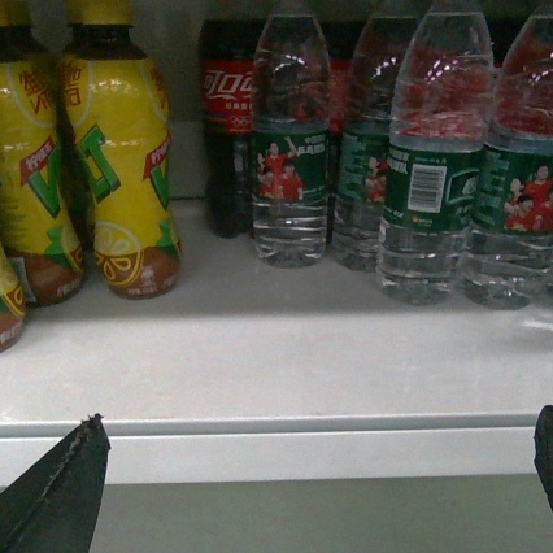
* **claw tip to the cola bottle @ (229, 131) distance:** 40.2 cm.
